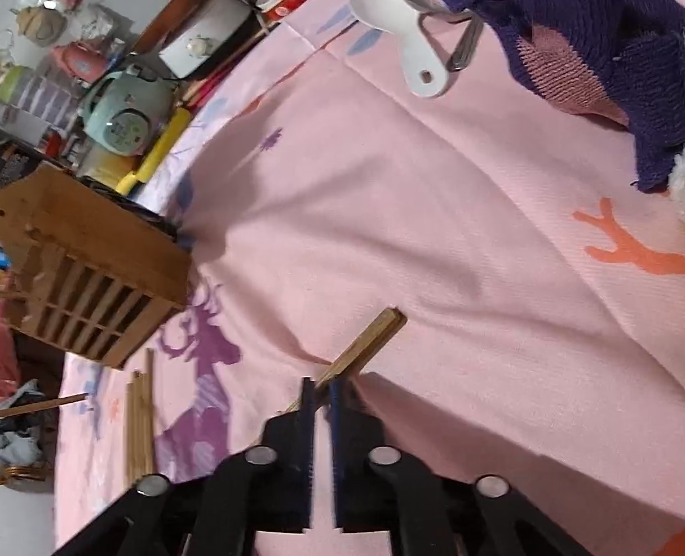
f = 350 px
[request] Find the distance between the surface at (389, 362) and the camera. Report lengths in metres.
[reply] 0.113 metres.
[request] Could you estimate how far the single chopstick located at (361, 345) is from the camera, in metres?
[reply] 0.118 metres.
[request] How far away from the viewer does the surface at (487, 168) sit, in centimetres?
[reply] 12.0 centimetres.
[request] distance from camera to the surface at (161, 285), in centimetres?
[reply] 23.4 centimetres.
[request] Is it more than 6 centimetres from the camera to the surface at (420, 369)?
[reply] Yes.
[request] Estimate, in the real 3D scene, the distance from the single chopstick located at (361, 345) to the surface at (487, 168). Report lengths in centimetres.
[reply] 8.2 centimetres.
